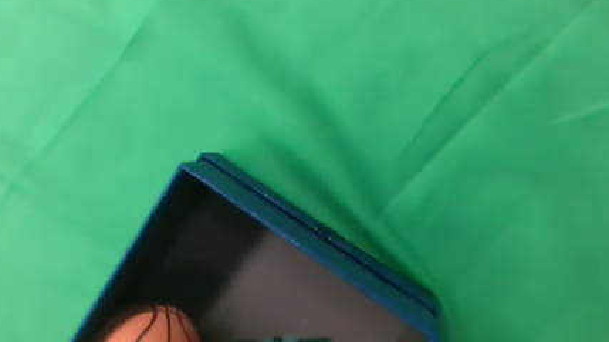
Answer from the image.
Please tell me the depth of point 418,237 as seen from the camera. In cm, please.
37.1 cm
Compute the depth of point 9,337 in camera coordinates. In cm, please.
40.0 cm
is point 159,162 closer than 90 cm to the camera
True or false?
true
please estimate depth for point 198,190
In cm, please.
37.7 cm
